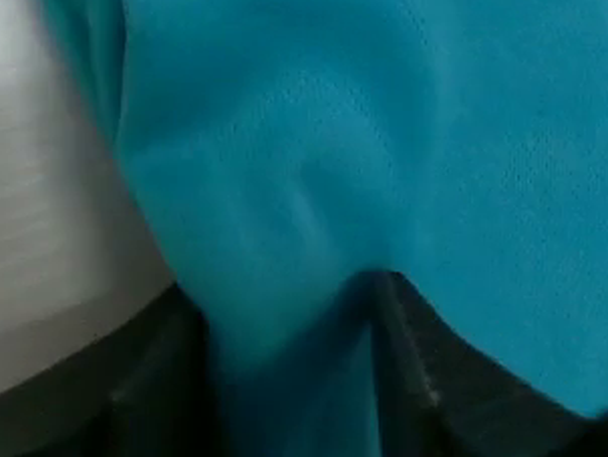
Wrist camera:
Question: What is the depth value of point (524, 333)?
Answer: 17.3 cm

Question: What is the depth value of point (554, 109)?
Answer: 16.7 cm

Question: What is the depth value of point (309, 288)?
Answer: 13.3 cm

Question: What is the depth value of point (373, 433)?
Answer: 14.5 cm

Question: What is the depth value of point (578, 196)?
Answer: 17.4 cm

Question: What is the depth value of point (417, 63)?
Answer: 14.2 cm

